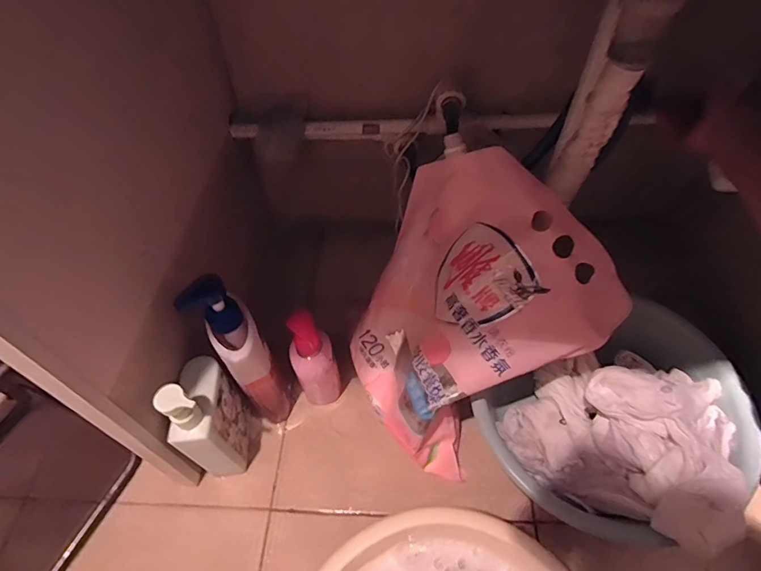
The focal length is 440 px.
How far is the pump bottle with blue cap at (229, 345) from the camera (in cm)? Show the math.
Opposite edges: (190, 283), (291, 409)
Real size ≈ 19.8 cm
Size in the image = √((291 − 190)² + (409 − 283)²) = 161 px
Distance from the camera = focal length × real size / size in the image = 440 × 19.8 / 161 = 54.1 cm
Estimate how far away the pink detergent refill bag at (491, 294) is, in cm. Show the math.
Opposite edges: (384, 425), (590, 232)
Real size ≈ 34.1 cm
Size in the image = √((590 − 384)² + (425 − 232)²) = 282 px
Distance from the camera = focal length × real size / size in the image = 440 × 34.1 / 282 = 53.2 cm
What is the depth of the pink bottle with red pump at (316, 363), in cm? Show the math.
Opposite edges: (299, 310), (326, 405)
Real size ≈ 12.9 cm
Size in the image = √((326 − 299)² + (405 − 310)²) = 99 px
Distance from the camera = focal length × real size / size in the image = 440 × 12.9 / 99 = 57.3 cm
